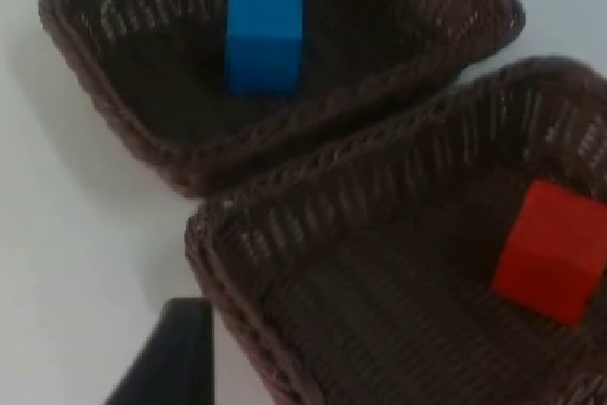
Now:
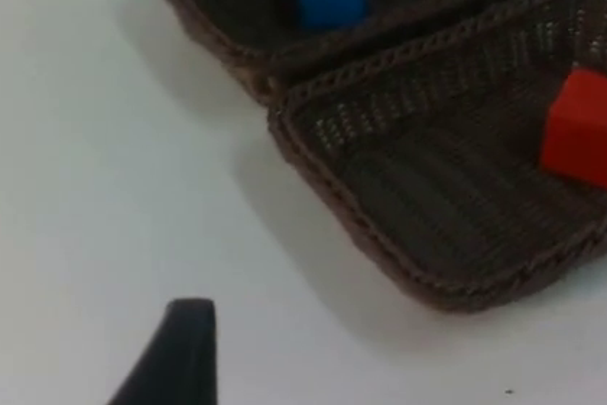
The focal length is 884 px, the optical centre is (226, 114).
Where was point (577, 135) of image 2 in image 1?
[538, 266]
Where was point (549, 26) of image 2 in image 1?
[504, 112]
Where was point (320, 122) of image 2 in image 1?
[245, 235]
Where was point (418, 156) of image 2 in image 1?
[356, 271]
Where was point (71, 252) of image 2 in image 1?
out of view
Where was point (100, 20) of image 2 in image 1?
out of view
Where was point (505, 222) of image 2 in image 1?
[452, 363]
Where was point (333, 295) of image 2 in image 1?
out of view
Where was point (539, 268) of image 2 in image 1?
out of view
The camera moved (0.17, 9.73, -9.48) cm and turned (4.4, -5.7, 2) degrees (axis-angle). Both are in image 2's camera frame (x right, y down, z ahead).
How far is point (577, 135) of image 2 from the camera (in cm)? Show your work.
Match in image 1: (538, 266)
Lens distortion: small
Corrected for the turn = (538, 266) rotated by (-4.4, 5.7, -2) degrees = (654, 332)
Shift in y = 332 − 135 = 197 px
Pixels from centre = 332 − 114 = 218 px
Depth = (focal length × move down − pixels from centre × move ahead) ÷ shift = (884 × 9.73 − 218 × (-9.48)) ÷ 197 = (8601.32 − (-2066.64)) ÷ 197 = 10667.96 ÷ 197 = 54.2 cm
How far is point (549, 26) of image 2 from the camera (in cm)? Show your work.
Match in image 1: (504, 112)
Lens distortion: small
Corrected for the turn = (504, 112) rotated by (-4.4, 5.7, -2) degrees = (606, 170)
Shift in y = 170 − 26 = 144 px
Pixels from centre = 170 − 114 = 56 px
Depth = (focal length × move down − pixels from centre × move ahead) ÷ shift = (884 × 9.73 − 56 × (-9.48)) ÷ 144 = (8601.32 − (-530.88)) ÷ 144 = 9132.2 ÷ 144 = 63.4 cm
